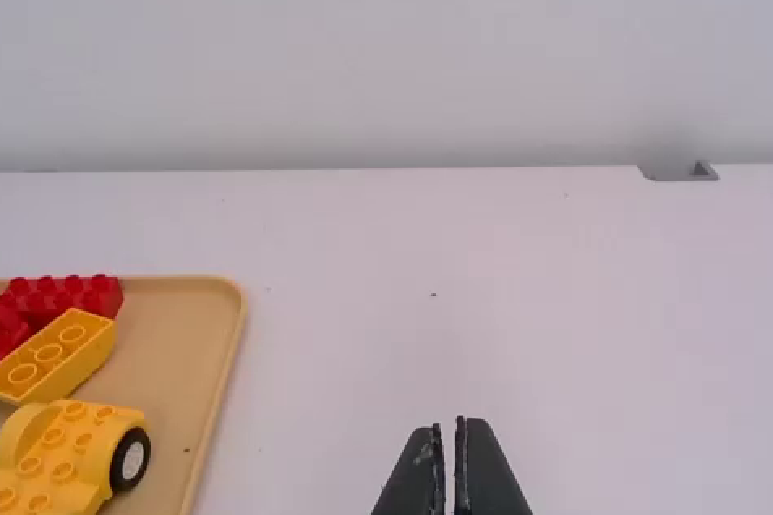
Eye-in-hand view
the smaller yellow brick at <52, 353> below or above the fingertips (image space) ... above
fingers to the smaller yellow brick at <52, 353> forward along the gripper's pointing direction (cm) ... 20.0
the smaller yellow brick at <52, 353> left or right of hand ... left
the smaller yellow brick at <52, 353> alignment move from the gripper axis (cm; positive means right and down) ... (-20.1, 13.2)
